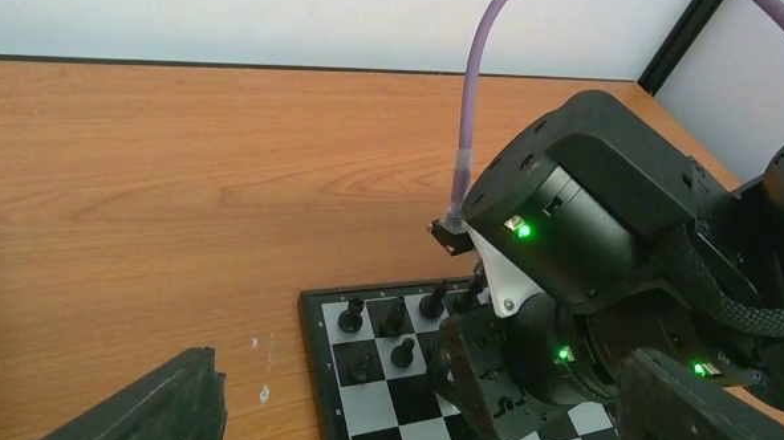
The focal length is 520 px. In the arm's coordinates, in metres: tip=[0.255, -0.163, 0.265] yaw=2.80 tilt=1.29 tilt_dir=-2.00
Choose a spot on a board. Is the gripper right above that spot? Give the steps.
Board: at (393, 431)
Going straight down, the gripper lands: below the image
Error right in the image ≈ 0.052 m
Error up in the image ≈ 0.097 m
Image right, in the arm's axes = (cos(yaw), sin(yaw)) = (cos(2.80), sin(2.80)) = (-0.942, 0.335)
Image up, in the arm's axes = (-sin(yaw), cos(yaw)) = (-0.335, -0.942)
Move = error right × image right + error up × image up = 0.052 × (-0.942, 0.335) + 0.097 × (-0.335, -0.942) = (-0.081, -0.074) m
Target = tip + move = (0.255, -0.163) + (-0.081, -0.074) = (0.174, -0.237) m
Length of the move = √((-0.081)² + (-0.074)²) = 0.110 m
Lined up (within 0.02 m)? 0.110 ≥ 0.02, so no
